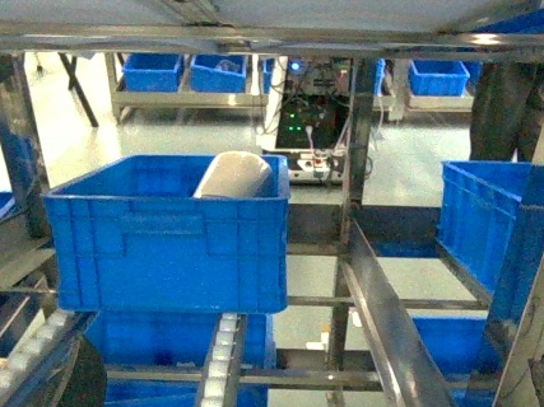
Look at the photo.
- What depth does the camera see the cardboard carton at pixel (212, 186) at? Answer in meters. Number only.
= not found
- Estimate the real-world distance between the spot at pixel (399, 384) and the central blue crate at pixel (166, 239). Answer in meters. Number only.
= 0.332
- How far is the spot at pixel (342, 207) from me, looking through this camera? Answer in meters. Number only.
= 1.064
